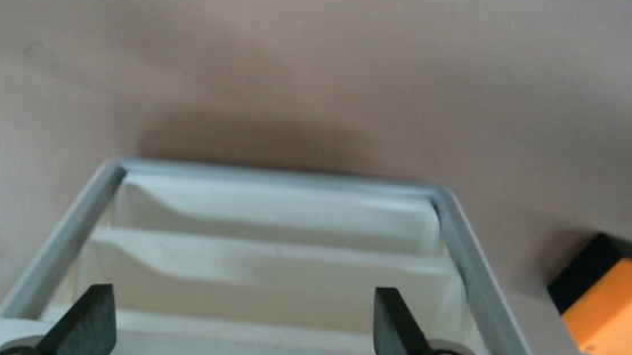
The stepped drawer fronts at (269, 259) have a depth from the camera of 29.5 cm.
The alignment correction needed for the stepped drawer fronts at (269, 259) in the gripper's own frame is 0.8 cm to the right and 2.6 cm down.
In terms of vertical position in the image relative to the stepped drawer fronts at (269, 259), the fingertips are further down.
